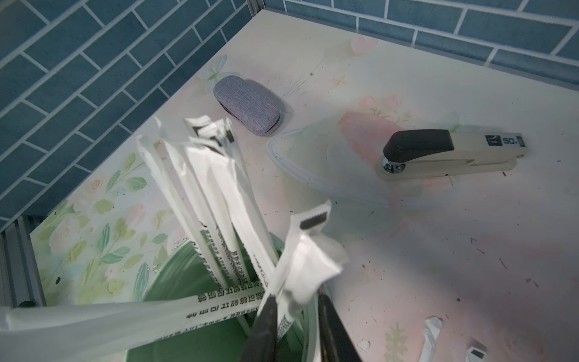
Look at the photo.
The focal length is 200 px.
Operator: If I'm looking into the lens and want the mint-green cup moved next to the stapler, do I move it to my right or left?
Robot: left
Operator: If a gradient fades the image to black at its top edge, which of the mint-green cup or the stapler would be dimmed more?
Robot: the stapler
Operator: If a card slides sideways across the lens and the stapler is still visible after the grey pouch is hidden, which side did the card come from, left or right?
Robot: left
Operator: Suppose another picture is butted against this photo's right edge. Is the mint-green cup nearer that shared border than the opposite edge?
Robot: no
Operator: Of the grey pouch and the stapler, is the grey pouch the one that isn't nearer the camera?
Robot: yes
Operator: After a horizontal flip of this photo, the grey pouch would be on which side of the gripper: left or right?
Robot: right
